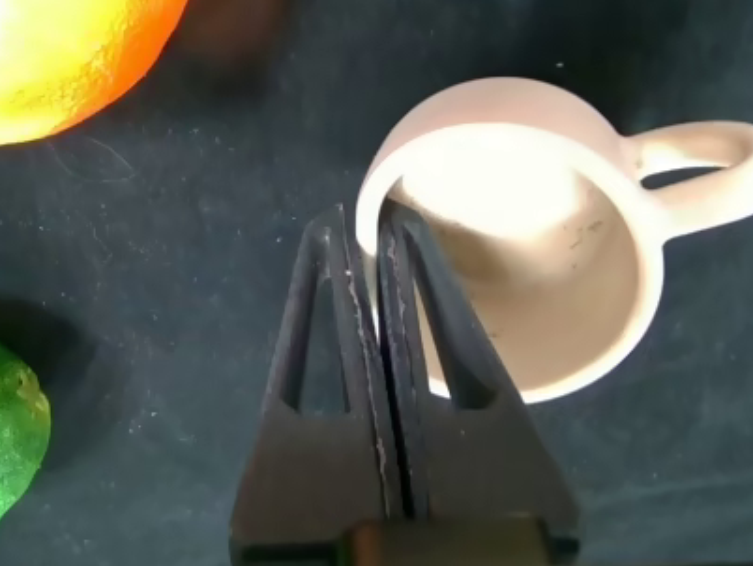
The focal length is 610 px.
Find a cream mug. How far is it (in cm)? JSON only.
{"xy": [525, 203], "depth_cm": 12.0}
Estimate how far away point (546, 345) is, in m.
0.119
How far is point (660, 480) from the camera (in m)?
0.194
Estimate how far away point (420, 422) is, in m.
0.076
